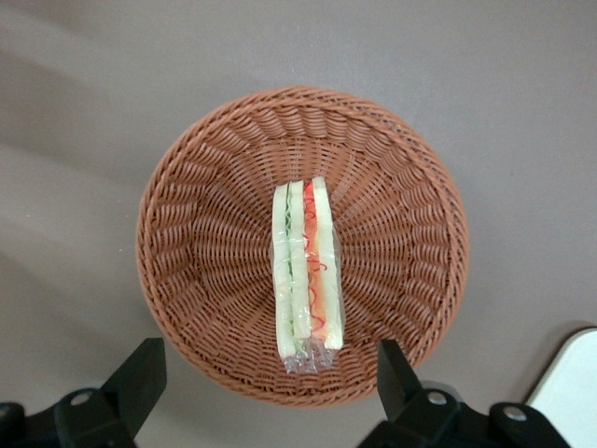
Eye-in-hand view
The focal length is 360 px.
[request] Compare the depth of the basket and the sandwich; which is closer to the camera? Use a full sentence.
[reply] Measured from the camera, the closer of the basket and the sandwich is the sandwich.
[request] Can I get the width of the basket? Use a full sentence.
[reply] The basket is approximately 11.4 in in width.
